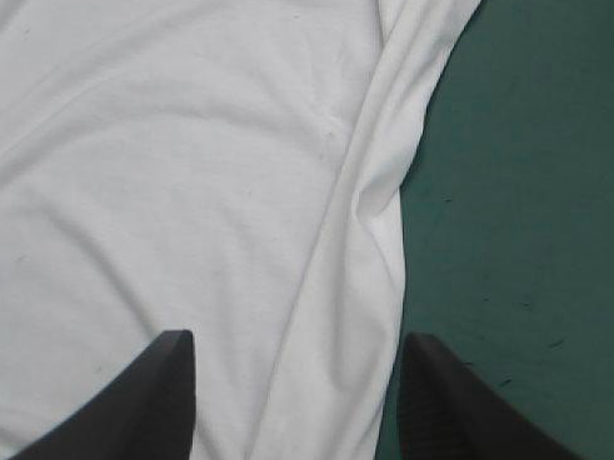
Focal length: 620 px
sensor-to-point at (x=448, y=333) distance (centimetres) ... 32.5
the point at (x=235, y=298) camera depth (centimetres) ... 35.0
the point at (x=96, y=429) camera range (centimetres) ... 8.3
